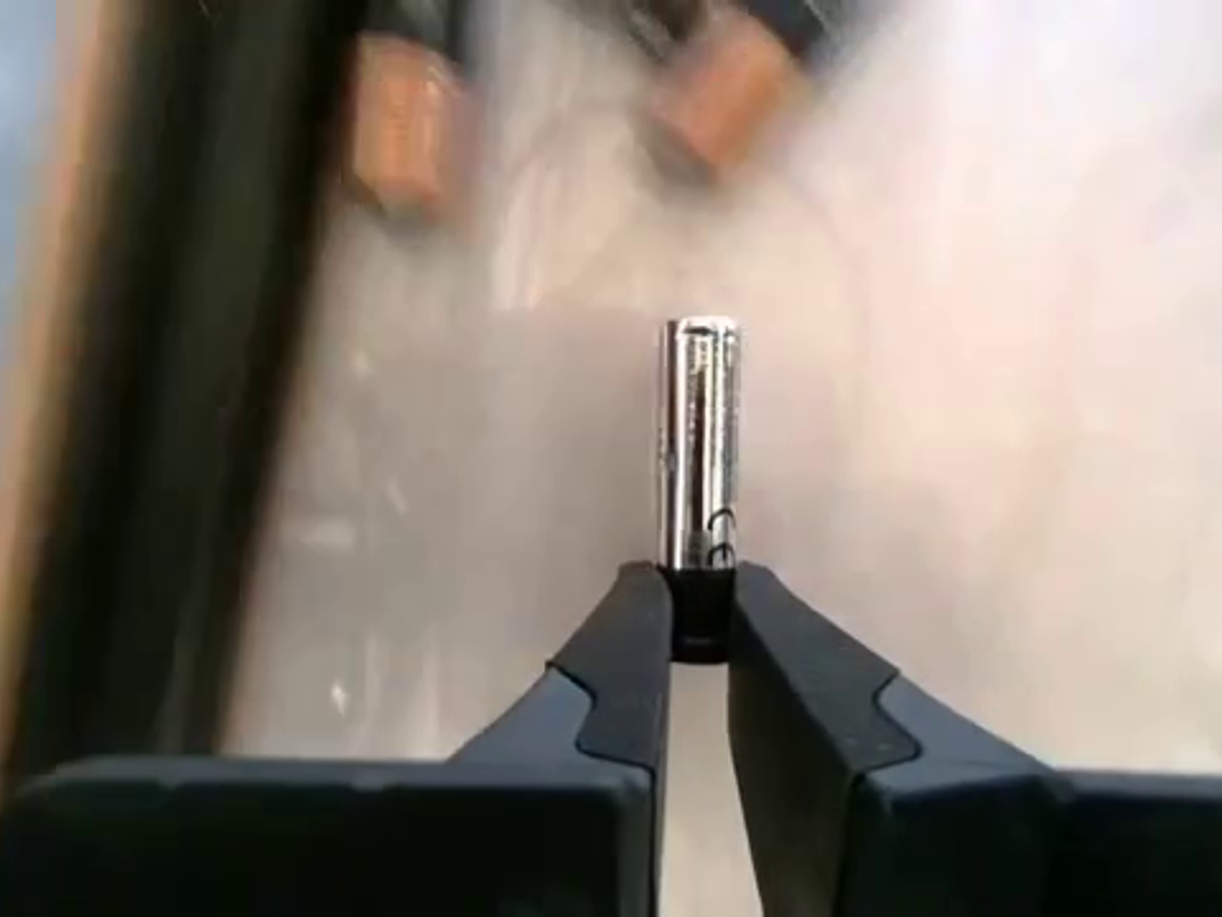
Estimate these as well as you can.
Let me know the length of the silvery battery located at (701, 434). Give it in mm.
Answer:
I'd say 32 mm.
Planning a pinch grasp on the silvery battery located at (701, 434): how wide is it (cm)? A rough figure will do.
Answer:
It measures about 1 cm.
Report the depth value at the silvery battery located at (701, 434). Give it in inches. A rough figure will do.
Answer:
Looks like 4 in.
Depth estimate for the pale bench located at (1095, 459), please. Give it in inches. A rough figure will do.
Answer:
5 in.
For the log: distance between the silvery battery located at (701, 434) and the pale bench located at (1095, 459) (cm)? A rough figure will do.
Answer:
I'd say 6 cm.
